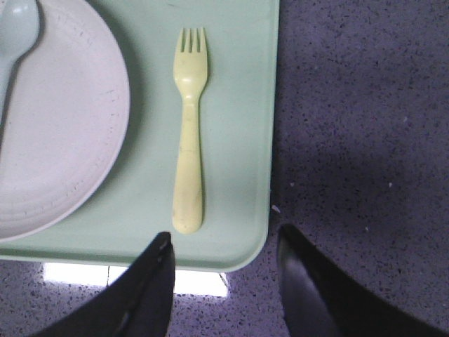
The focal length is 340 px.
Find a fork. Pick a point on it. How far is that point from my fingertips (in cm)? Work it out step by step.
Where the fingertips would meet: at (231, 255), depth: about 11.7 cm
Fork: at (191, 54), depth: about 26.1 cm
Ahead = object depth - fingertip depth = 26.1 - 11.7 = 14.4 cm
Right of the fingertips: about -2.7 cm
Down from the fingertips: about -11.2 cm
Total distance = sqrt(ahead^2 + right^2 + down^2) = sqrt(14.4^2 + (-2.7)^2 + (-11.2)^2) = 18.4 cm
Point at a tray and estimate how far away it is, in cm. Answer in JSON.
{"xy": [111, 228], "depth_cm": 26.0}
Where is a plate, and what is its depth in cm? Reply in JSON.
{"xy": [67, 112], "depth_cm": 26.2}
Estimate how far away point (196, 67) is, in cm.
26.1
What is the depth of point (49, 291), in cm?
26.0
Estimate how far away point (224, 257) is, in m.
0.252
